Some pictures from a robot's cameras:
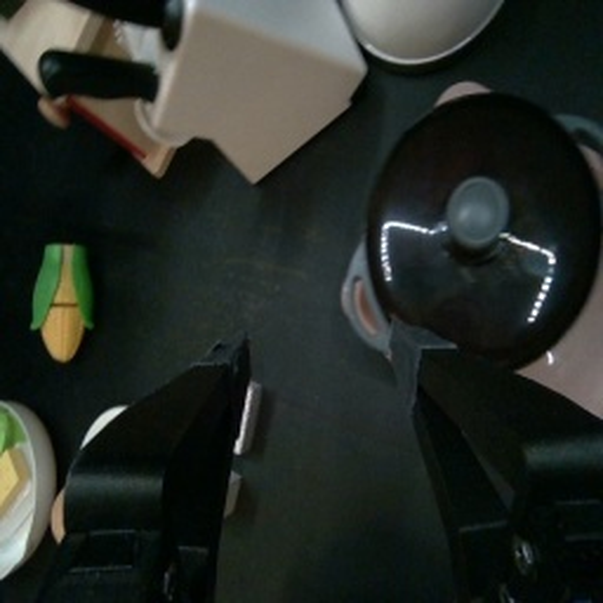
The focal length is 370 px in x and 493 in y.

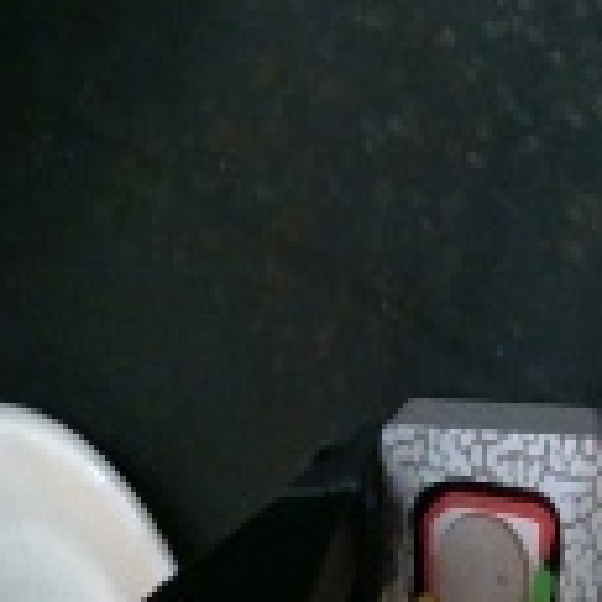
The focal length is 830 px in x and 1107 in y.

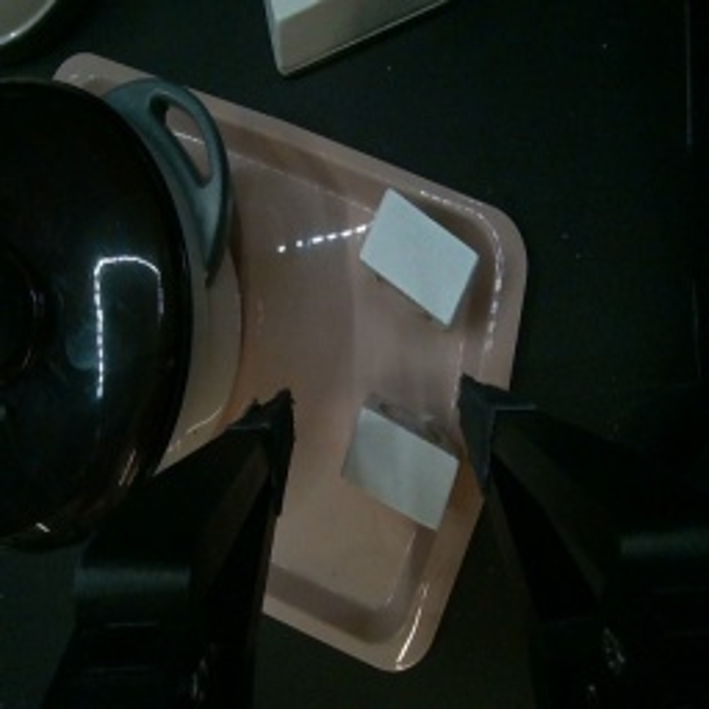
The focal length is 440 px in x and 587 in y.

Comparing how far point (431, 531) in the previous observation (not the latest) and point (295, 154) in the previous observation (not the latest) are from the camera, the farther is point (295, 154) in the previous observation (not the latest).
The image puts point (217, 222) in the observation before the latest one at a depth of 17.4 cm.
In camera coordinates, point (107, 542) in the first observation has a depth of 7.0 cm.
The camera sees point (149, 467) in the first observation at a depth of 7.2 cm.
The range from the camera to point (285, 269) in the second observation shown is 16.7 cm.
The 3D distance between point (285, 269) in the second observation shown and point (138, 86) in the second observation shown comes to 4.4 cm.
